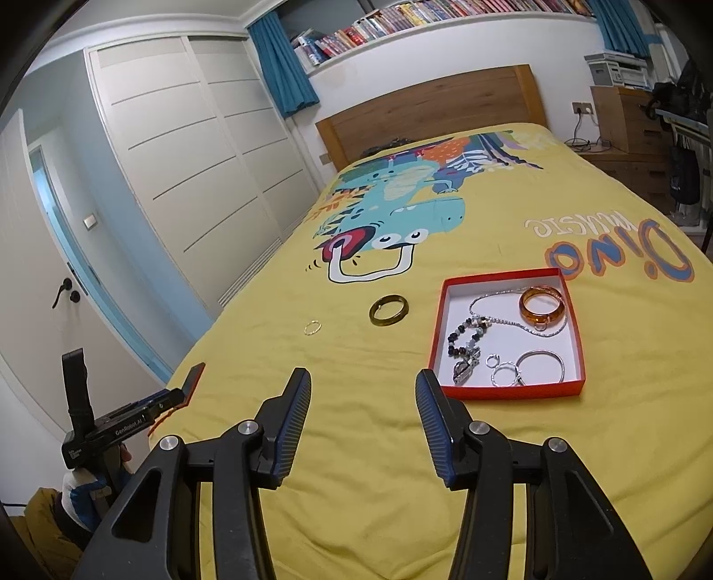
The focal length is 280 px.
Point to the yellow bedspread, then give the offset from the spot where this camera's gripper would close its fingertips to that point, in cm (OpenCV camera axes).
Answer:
(357, 446), offset (-0.9, 15.5, 20.7)

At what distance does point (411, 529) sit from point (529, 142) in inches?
59.42

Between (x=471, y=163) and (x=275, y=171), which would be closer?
(x=471, y=163)

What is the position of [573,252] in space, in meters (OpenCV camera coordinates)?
(0.402, -0.099, 0.405)

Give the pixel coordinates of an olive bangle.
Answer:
(389, 311)

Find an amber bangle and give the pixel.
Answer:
(542,304)

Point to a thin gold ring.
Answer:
(312, 328)

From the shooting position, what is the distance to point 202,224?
1.142 metres

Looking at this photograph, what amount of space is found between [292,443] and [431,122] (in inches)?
75.54

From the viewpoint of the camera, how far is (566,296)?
323 millimetres

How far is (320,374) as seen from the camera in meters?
0.465

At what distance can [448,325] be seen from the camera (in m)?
0.425

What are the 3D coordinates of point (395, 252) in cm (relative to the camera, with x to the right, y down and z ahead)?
(8.0, -12.7, 66.1)

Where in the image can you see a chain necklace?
(490, 319)

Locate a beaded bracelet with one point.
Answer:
(464, 341)

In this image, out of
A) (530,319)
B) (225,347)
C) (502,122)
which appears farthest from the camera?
(502,122)

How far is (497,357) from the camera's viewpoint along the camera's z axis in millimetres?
342

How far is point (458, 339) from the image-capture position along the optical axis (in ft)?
1.294

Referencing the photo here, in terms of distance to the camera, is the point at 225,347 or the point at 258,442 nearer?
the point at 258,442

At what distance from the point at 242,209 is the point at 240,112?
2.394ft

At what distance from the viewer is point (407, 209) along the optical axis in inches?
34.81

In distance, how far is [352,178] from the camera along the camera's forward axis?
149.9 centimetres

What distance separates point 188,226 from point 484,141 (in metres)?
1.525
